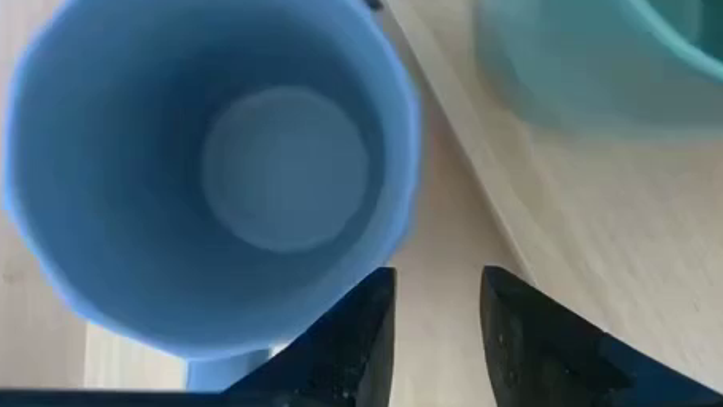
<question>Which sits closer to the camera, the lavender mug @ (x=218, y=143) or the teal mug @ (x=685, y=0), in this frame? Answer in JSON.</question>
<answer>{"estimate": "teal mug"}</answer>
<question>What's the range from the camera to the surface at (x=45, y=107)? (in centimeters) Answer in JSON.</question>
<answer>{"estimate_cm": 12.0}</answer>
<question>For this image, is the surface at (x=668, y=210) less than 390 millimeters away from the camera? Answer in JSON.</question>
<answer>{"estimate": true}</answer>
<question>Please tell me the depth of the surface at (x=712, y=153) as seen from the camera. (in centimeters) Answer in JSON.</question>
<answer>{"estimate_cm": 17.0}</answer>
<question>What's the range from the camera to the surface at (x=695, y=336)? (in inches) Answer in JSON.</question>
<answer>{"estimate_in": 6.7}</answer>
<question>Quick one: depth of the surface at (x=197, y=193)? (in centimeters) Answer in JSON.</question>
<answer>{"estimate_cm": 20.2}</answer>
